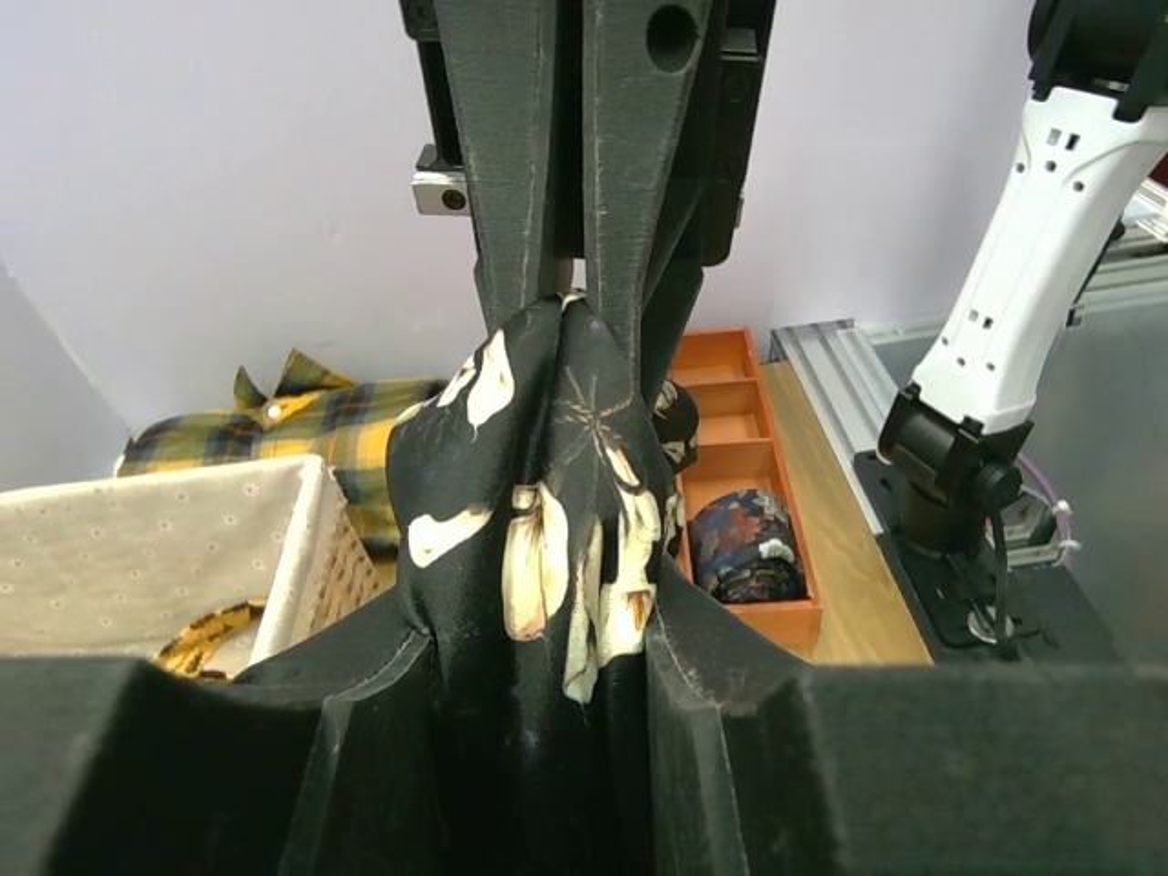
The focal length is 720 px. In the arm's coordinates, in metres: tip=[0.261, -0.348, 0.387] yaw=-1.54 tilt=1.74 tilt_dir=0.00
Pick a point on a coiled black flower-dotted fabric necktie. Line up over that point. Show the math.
Coiled black flower-dotted fabric necktie: pixel (537, 502)
Going straight down, the gripper lands at: (558, 536)
Error right in the image ≈ 0.007 m, after correcting for the viewing angle (in raw pixels, the point is left of the landing spot)
Error up in the image ≈ -0.036 m, after correcting for the viewing angle (in raw pixels, the point is above the landing spot)
Image right, in the arm's axes = (cos(yaw), sin(yaw)) = (cos(-1.54), sin(-1.54)) = (0.031, -1.000)
Image up, in the arm's axes = (-sin(yaw), cos(yaw)) = (1.000, 0.031)
Move = error right · image right + error up · image up = 0.007 · (0.031, -1.000) + (-0.036) · (1.000, 0.031) = (-0.036, -0.008) m
Target = tip + move = (0.261, -0.348) + (-0.036, -0.008) = (0.225, -0.356) m
Length of the move = √((-0.036)² + (-0.008)²) = 0.037 m
Lined up to begin with (within 0.02 m)? 0.037 ≥ 0.02, so no
